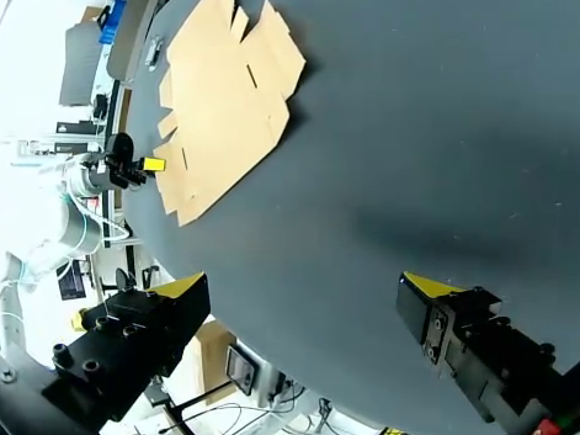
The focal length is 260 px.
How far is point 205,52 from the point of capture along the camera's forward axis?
356mm

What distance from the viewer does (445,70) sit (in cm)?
14.9

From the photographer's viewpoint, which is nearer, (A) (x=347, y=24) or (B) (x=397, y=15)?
(B) (x=397, y=15)

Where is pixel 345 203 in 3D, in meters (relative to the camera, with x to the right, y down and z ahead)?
(0.048, -0.011, 0.222)

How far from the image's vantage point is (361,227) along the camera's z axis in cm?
21.3

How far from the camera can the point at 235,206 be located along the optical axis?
32.1 cm

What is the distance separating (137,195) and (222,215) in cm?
41.5

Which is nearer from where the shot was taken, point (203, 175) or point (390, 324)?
point (390, 324)

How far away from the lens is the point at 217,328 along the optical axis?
50.60 inches

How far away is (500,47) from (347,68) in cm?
14.0

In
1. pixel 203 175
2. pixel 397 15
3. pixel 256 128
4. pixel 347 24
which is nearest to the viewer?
pixel 397 15

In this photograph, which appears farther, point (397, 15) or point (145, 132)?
point (145, 132)

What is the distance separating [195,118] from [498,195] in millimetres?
408

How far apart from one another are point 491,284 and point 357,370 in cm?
15.5

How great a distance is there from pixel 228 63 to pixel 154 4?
201.6cm

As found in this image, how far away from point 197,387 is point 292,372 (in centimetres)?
149.0

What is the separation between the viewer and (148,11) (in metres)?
1.30

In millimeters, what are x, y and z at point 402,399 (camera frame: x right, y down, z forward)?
(106, 188, 195)

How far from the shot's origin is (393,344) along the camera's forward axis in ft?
0.66

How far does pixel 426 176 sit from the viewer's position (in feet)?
0.57

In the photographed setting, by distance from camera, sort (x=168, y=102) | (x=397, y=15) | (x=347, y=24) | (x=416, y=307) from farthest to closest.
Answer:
(x=168, y=102), (x=347, y=24), (x=397, y=15), (x=416, y=307)

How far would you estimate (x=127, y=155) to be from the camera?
0.46 m

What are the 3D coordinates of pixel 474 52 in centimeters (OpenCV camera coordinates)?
(14.0, -12.2, 12.9)
